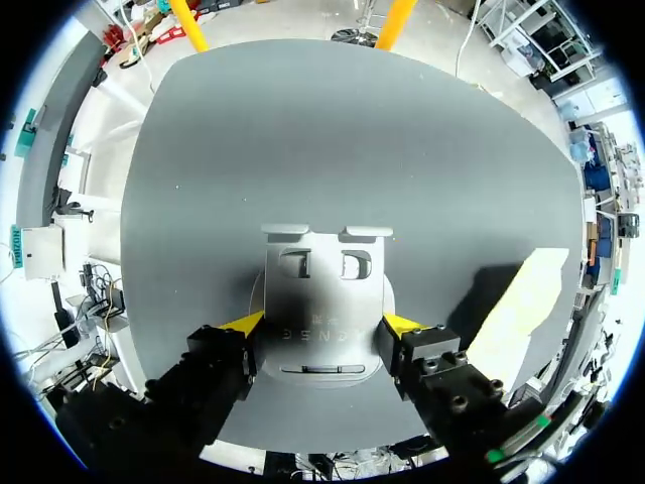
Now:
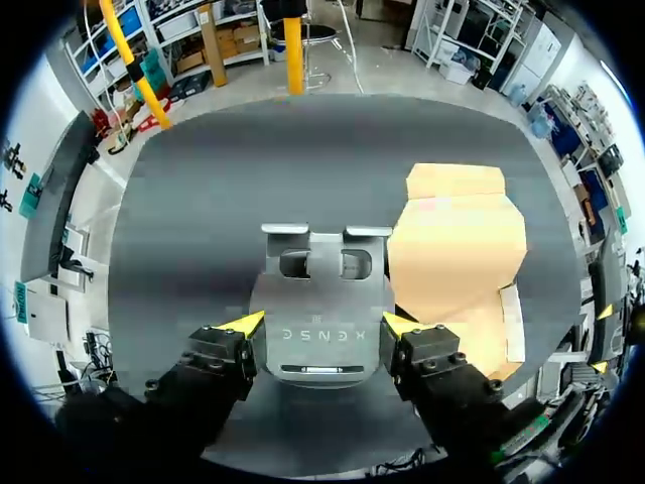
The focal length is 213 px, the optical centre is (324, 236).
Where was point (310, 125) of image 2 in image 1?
[424, 111]
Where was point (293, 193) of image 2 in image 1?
[401, 207]
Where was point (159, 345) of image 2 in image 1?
hidden
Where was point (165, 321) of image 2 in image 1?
hidden
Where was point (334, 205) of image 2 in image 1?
[438, 234]
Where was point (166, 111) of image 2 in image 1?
[192, 24]
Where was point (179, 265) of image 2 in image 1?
[236, 275]
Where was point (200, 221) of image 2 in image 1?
[268, 217]
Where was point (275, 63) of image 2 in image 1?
out of view
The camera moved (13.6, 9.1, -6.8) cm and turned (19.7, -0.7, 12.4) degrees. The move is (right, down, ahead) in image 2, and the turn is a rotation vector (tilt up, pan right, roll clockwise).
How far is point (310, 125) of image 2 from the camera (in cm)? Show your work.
Same point in image 1: (424, 111)
Lens distortion: too large to triangulate
Depth by eye ≈ 35.1 cm
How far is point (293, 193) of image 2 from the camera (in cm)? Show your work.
Same point in image 1: (401, 207)
Lens distortion: small
With the camera's turn undone = (401, 207) rotated by (-19.7, 0.7, -12.4) degrees = (404, 264)
Shift in x = 404 - 293 = 111 px
Pixels from centre = 404 - 324 = 80 px
Depth = (focal length · move right - pixels from centre · move ahead) / shift = (213 · 13.6 - 80 · (-6.8)) / 111 = (2896.8 - (-544)) / 111 = 3440.8 / 111 = 31.0 cm
